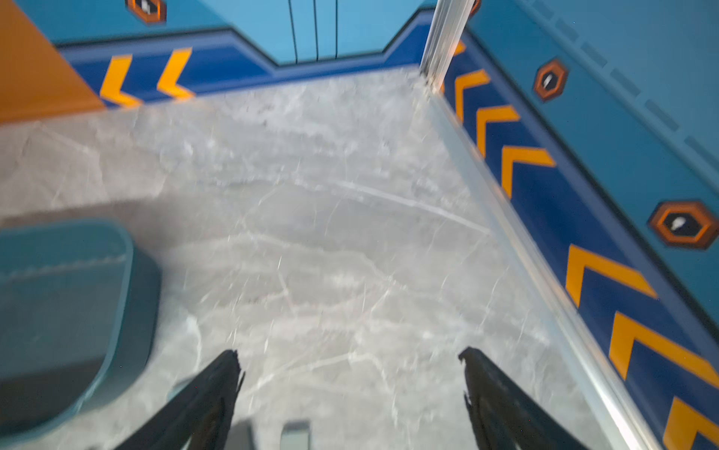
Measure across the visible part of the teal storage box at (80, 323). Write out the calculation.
Actual size ≈ 15.5 cm
Edges: (80, 220), (80, 411)
Size in the image = 411 - 220 = 191 px
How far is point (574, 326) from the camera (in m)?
0.318
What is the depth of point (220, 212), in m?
0.327
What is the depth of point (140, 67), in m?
0.388
